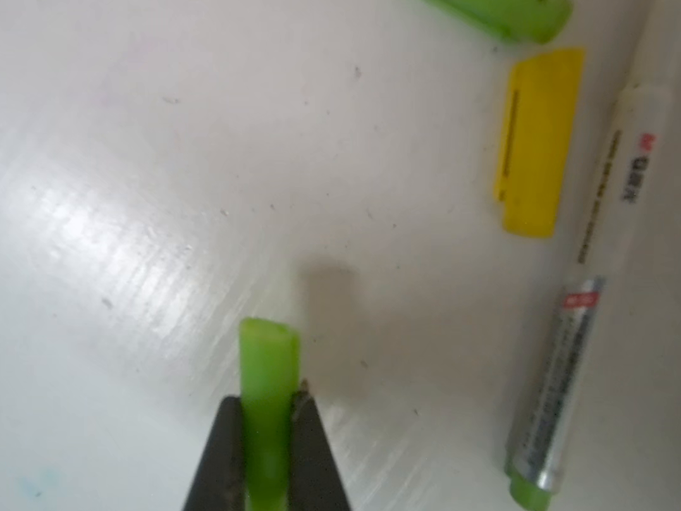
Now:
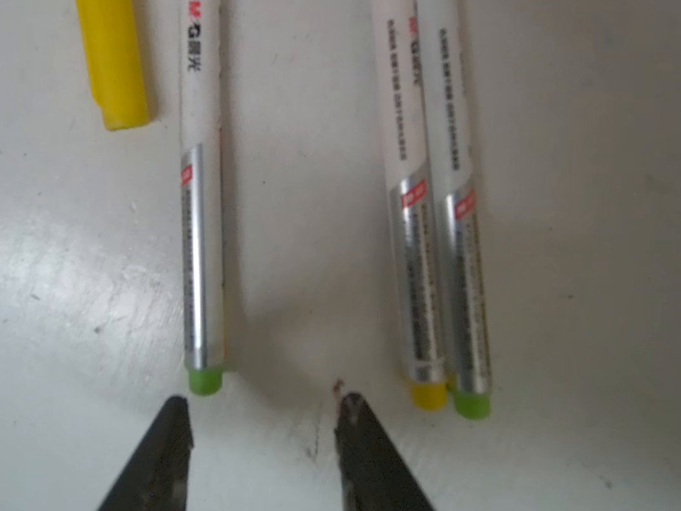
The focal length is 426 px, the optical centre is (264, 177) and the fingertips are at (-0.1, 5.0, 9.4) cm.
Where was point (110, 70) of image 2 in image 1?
[543, 181]
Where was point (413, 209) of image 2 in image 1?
out of view
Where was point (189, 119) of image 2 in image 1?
[606, 247]
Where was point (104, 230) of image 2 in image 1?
[453, 319]
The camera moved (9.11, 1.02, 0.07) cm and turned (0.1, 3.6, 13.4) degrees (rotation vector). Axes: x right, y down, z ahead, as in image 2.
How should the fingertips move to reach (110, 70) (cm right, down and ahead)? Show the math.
Match in image 1: (543, 181)
Lens distortion: small
With the camera's turn undone = (543, 181) rotated by (-0.1, -3.6, -13.4) degrees = (500, 122)
Disparity in x = 500 − 110 = 390 px
Pixels from centre = 500 − 264 = 236 px
Depth = (focal length × move right − pixels from centre × move ahead) ÷ disparity = (426 × 9.11 − 236 × 0.07) ÷ 390 = (3880.86 − 16.52) ÷ 390 = 3864.34 ÷ 390 = 9.9 cm
Right of the camera ≈ -3.6 cm
Down from the camera ≈ -2.3 cm
From the fingertips = (right, down, depth) − fingertips = (-3.6, -2.3, 9.9) − (-0.1, 5.0, 9.4) = (-3.5, -7.3, 0.5) cm
Between the fingers? no
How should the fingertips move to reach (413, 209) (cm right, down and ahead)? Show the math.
Match in image 1: out of view, so can't triangulate
Estimated depth ≈ 10.5 cm
Right of the camera = (x − centre x) × depth ÷ focal length = (413 − 264) × 10.5 ÷ 426 = 3.7 cm
Down from the camera = (y − centre y) × depth ÷ focal length = (209 − 177) × 10.5 ÷ 426 = 0.8 cm
From the fingertips = (right, down, depth) − fingertips = (3.7, 0.8, 10.5) − (-0.1, 5.0, 9.4) = (3.8, -4.2, 1.1) cm
Between the fingers? no
